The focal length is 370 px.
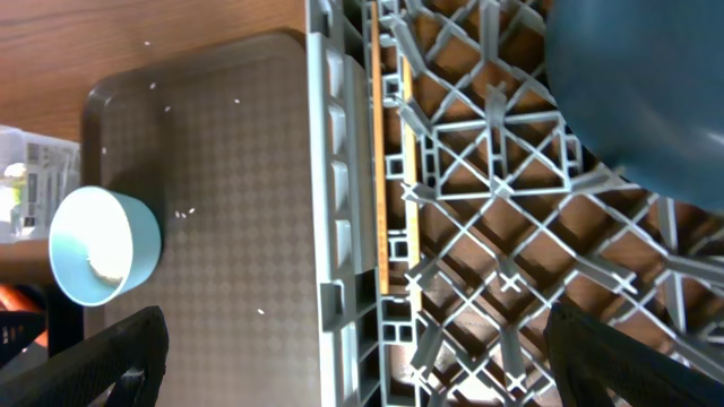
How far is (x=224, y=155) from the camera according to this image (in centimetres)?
37.1

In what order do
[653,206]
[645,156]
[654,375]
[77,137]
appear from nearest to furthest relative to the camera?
[654,375], [645,156], [653,206], [77,137]

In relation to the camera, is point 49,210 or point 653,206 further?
point 49,210

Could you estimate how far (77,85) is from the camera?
1.484ft

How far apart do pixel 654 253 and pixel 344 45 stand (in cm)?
26.7

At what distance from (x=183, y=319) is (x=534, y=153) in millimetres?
364

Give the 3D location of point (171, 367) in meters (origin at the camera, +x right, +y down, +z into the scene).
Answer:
(-0.196, 0.175, 0.382)

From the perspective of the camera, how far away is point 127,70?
41.6 cm

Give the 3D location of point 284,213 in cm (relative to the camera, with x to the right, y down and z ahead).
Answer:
(-7.0, 1.1, 34.5)

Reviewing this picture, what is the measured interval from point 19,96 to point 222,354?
1.482 feet

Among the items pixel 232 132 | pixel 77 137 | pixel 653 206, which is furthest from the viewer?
pixel 77 137

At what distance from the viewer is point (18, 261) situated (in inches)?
18.73

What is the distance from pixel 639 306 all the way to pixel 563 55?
16.5 centimetres

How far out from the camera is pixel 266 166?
1.162 ft

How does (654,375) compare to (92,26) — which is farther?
(92,26)

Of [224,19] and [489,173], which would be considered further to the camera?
[224,19]

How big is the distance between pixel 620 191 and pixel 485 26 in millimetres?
147

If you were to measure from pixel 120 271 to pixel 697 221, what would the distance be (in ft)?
1.672

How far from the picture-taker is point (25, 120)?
0.483 meters

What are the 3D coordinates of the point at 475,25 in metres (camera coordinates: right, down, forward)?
(0.092, -0.139, 0.288)

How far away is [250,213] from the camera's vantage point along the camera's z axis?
14.08 inches

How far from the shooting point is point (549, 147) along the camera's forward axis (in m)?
0.266

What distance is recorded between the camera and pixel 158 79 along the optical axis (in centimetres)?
40.4
